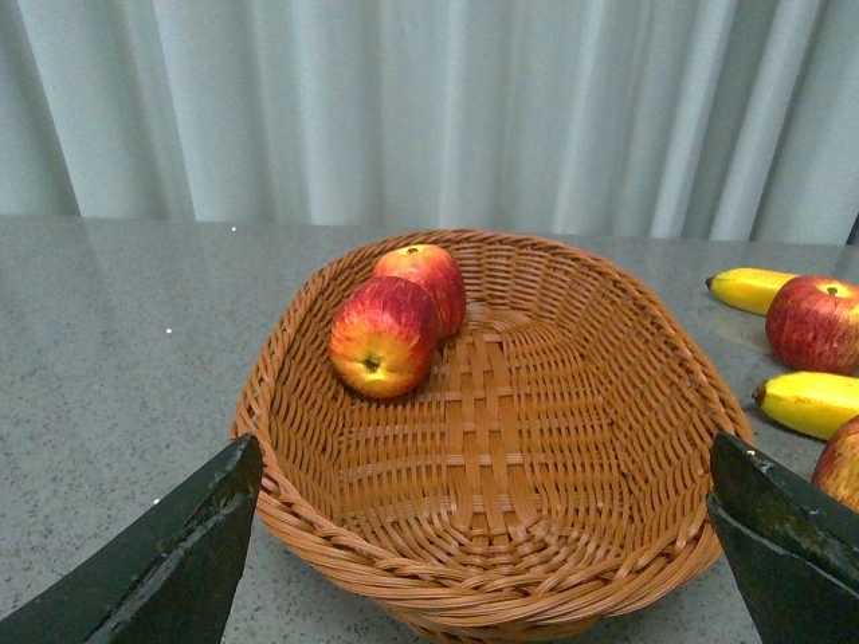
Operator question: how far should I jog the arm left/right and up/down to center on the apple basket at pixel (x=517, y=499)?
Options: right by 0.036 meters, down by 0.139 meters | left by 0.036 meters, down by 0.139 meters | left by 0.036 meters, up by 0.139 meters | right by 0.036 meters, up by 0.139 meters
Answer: right by 0.036 meters, down by 0.139 meters
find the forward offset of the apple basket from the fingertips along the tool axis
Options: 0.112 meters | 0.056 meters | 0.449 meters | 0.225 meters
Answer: 0.112 meters
